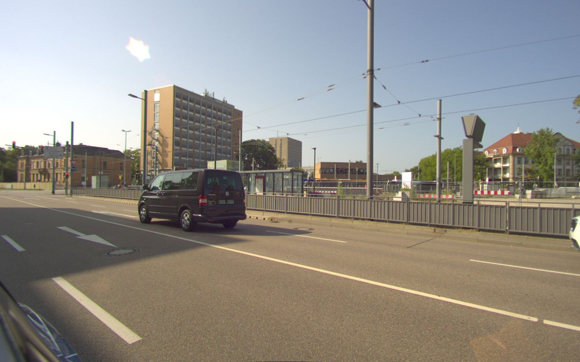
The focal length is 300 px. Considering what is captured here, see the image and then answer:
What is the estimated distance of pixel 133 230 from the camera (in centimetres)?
943

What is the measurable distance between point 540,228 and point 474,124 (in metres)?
3.44

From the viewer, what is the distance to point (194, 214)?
9.17m

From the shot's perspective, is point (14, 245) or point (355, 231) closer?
point (14, 245)

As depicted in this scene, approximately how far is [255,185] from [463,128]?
691 centimetres

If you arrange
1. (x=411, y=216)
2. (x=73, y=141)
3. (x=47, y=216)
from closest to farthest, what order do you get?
(x=411, y=216)
(x=47, y=216)
(x=73, y=141)

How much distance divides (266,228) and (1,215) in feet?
43.3

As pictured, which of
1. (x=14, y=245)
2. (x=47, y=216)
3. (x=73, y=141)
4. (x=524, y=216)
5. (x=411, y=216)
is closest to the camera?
(x=14, y=245)

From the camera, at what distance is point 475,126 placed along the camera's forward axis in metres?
9.50

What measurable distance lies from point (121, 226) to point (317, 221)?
24.5 ft

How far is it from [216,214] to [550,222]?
30.0ft

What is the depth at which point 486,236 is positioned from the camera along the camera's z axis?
29.4 feet

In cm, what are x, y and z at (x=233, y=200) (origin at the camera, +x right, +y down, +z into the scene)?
(-154, 60, 884)

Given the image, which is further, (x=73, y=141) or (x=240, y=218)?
(x=73, y=141)

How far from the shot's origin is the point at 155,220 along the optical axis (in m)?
10.8

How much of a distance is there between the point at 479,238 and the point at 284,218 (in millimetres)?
7710

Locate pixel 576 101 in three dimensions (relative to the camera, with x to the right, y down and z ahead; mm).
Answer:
(45323, -11890, 46879)

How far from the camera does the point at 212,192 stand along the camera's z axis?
8.53 m

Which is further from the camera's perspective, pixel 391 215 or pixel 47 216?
pixel 47 216

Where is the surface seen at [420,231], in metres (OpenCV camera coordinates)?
(4.42, 1.65, 9.89)

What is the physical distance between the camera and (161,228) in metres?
10.1

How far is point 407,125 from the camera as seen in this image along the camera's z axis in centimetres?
2083

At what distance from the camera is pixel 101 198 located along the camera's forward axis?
30.1 m
